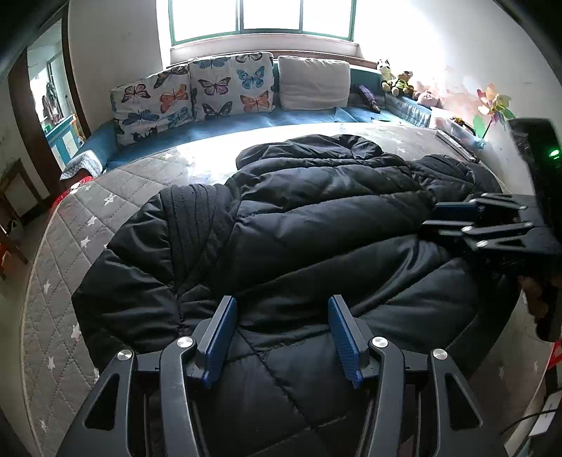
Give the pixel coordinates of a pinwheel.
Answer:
(495, 105)

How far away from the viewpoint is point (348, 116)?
131.2cm

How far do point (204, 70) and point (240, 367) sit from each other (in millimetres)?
1679

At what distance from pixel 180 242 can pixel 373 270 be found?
12.4 centimetres

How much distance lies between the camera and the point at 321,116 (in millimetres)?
1324

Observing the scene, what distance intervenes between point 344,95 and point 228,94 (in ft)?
3.048

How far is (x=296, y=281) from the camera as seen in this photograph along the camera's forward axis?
12.1 centimetres

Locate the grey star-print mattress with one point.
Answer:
(63,281)

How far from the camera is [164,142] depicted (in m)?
1.078

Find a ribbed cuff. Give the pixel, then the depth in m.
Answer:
(197, 218), 0.136 m

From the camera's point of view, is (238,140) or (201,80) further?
(201,80)

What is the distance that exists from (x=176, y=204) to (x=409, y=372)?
0.161 m

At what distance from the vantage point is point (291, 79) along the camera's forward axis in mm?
1279

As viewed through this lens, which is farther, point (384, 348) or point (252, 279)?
point (252, 279)

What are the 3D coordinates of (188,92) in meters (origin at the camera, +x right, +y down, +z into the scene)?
(-0.659, -1.064, 1.140)

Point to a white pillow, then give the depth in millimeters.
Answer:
(312, 82), 1300 millimeters

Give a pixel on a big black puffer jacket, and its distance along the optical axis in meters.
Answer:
[316, 218], 0.133 meters

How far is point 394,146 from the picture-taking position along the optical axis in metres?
0.378

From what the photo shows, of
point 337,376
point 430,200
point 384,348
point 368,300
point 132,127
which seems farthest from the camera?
point 132,127

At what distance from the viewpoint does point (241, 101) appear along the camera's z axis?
1271 millimetres

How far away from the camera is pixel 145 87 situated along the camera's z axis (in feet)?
3.188

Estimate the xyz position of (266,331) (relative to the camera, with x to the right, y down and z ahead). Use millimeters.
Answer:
(-9, 48, 112)
